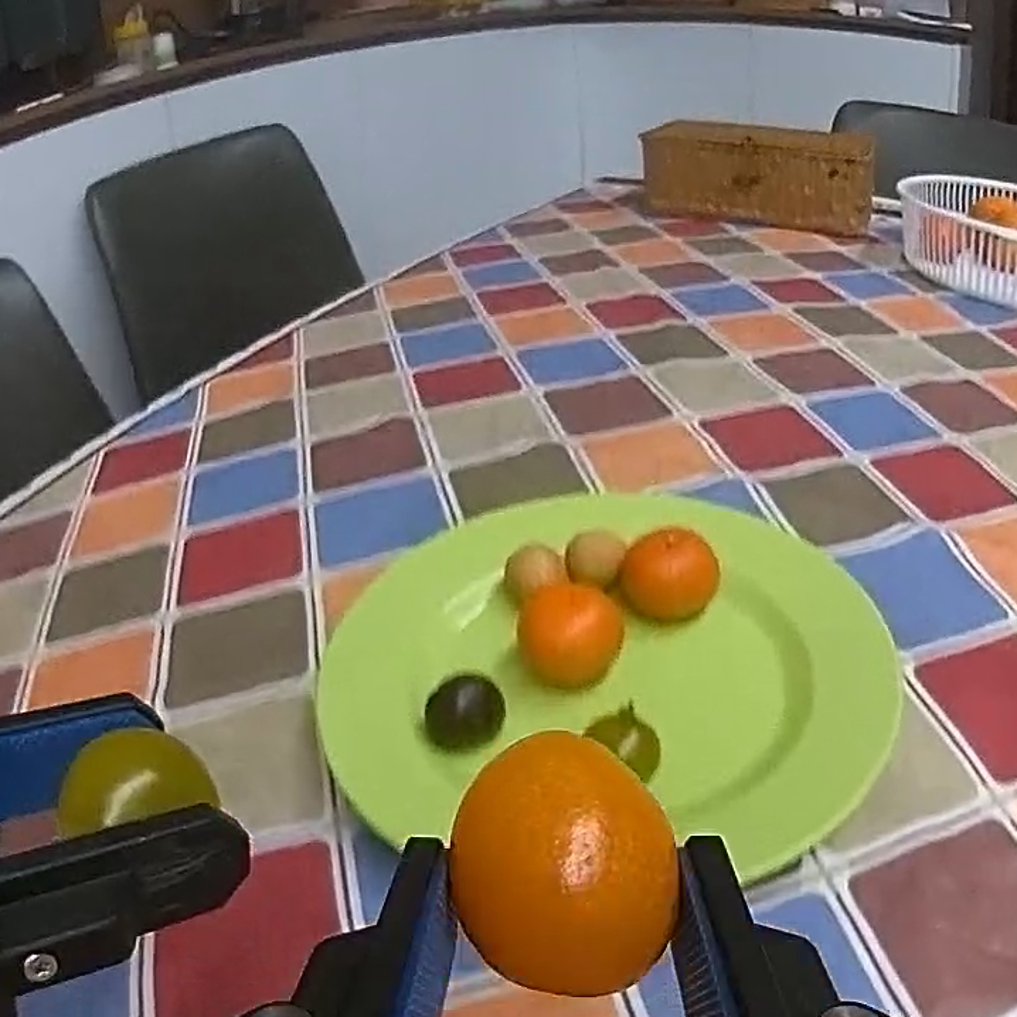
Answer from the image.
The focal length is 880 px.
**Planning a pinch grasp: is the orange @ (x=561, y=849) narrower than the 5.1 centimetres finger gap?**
Yes.

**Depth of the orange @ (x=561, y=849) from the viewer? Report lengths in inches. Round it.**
I'd estimate 4 inches.

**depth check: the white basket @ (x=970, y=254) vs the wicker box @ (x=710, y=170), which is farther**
The wicker box, it's more distant.

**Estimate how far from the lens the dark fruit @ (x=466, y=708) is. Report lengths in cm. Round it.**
31 centimetres or so.

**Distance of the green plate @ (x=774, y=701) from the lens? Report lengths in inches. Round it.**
That's 13 inches.

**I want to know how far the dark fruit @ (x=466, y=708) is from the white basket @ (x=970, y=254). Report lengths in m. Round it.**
Roughly 0.69 metres in a straight line.

